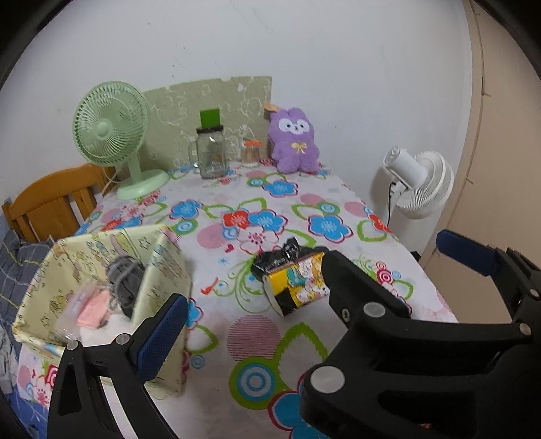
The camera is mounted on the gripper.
the depth at point <157, 135> (cm)? Tell me briefly. Answer: The camera is separated from point <157, 135> by 53.1 cm.
Depth reading at point <302, 199> (cm)? Tell me briefly. Answer: Point <302, 199> appears at a camera distance of 43.3 cm.
Is the pale yellow fabric box at <162, 266> less than 36 cm out from the lens? Yes or no? Answer: Yes.
Depth to point <276, 290>, please. Answer in cm. Tell me briefly. Answer: Seen from the camera, point <276, 290> lies at a depth of 20.8 cm.
How far are point <145, 344> and the pale yellow fabric box at <162, 266> from each other (cm)? Tell me briefly. Answer: Point <145, 344> and the pale yellow fabric box at <162, 266> sit about 11.2 cm from each other.
Is point <324, 155> nearer to the point the photo was taken from than point <298, 346>? Yes or no? Answer: No.
which is deeper point <145, 344> or point <170, 89>
Tell me briefly. Answer: Of point <145, 344> and point <170, 89>, the camera is farther from point <170, 89>.
